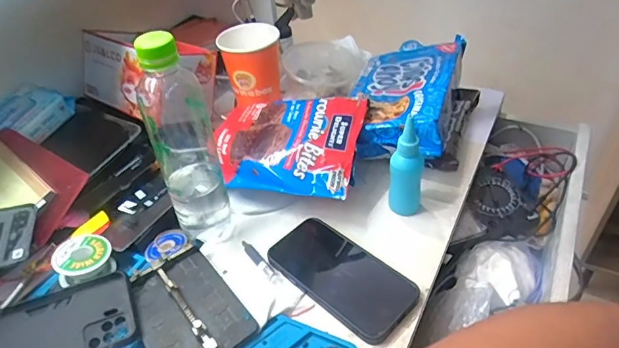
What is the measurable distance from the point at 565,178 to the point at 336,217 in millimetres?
307

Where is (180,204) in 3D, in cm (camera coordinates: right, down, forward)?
(-13.4, 3.2, 47.0)

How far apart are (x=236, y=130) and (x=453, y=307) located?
1.091ft

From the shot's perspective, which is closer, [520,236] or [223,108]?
[520,236]

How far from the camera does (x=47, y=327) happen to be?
413 mm

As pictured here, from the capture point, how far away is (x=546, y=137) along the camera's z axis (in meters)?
0.671

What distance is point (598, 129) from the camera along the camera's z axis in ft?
4.033

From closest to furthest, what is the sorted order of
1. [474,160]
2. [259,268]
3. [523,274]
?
[259,268]
[523,274]
[474,160]

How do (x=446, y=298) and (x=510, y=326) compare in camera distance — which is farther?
(x=446, y=298)

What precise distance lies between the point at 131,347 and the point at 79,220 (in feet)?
0.650

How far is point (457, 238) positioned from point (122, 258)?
0.386 metres

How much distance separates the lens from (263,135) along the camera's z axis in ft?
1.845

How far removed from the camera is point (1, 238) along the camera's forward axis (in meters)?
0.457

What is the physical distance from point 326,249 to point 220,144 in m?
0.194

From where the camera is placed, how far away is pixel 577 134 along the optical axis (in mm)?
626

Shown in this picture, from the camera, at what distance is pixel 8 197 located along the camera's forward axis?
19.29 inches

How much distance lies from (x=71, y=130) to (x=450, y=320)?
563 millimetres

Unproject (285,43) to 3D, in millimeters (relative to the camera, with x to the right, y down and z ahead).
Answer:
(-44, -238, 828)

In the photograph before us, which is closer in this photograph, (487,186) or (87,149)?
(487,186)

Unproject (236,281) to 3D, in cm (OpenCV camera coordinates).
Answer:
(-7.4, 10.9, 46.2)

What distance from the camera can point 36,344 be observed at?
0.402 m

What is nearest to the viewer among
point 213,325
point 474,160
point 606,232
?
point 213,325

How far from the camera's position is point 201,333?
397 mm
